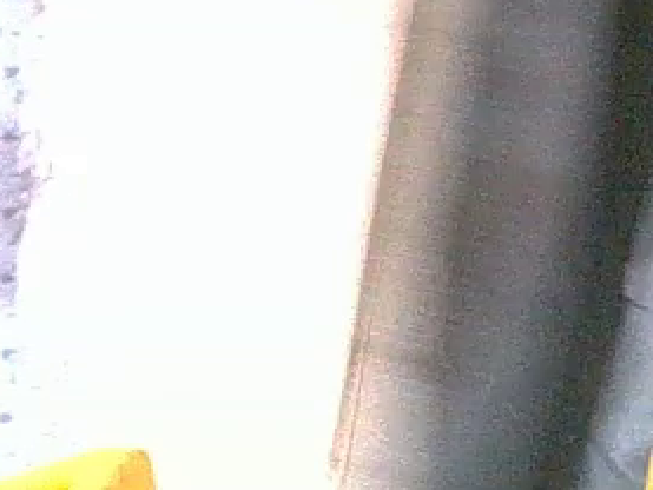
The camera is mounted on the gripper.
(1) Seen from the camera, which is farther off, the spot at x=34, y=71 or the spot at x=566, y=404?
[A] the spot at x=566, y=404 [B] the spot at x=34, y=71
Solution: [B]
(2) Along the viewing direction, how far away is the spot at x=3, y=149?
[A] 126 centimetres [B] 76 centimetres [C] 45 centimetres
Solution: [B]
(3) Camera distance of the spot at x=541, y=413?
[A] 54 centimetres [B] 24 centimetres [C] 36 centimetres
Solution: [B]
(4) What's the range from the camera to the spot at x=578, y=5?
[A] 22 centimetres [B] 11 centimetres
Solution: [A]
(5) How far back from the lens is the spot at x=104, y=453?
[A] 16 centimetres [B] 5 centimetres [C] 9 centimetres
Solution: [C]
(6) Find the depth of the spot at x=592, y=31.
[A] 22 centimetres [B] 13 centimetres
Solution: [A]
